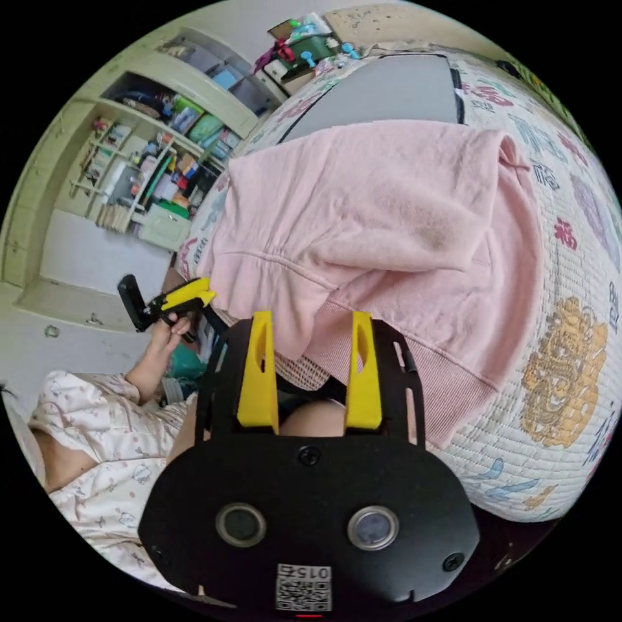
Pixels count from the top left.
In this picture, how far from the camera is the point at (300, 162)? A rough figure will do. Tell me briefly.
Depth: 0.29 m.
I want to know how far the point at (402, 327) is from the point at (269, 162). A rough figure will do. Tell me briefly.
I'd say 0.46 m.
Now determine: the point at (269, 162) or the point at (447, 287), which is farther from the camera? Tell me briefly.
The farther one is the point at (269, 162).
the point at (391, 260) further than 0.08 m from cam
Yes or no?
yes
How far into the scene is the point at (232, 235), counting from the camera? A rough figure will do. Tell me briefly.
0.38 m.
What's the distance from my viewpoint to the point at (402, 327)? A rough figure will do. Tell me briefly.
0.19 m from the camera.
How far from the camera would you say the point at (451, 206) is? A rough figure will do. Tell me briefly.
Roughly 0.14 m from the viewpoint.
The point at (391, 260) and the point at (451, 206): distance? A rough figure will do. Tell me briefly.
I'd say 0.10 m.
